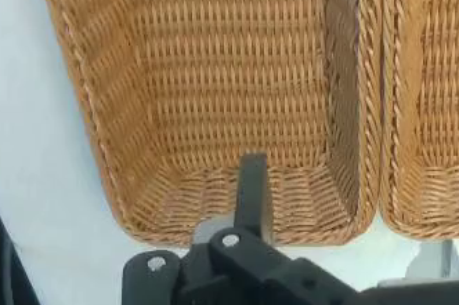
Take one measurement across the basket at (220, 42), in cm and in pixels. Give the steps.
True size: about 19.8 cm
Edges: (73, 84), (380, 84)
Apparent size = 380 - 73 = 307 px
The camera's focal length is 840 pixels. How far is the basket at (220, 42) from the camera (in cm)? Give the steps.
Depth = focal length * true size / apparent size = 840 * 19.8 / 307 = 54.2 cm
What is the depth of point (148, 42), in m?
0.583
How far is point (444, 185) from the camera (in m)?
0.645
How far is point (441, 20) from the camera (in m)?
0.567
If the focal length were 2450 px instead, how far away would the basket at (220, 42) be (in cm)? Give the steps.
Depth = focal length * true size / apparent size = 2450 * 19.8 / 307 = 158.0 cm
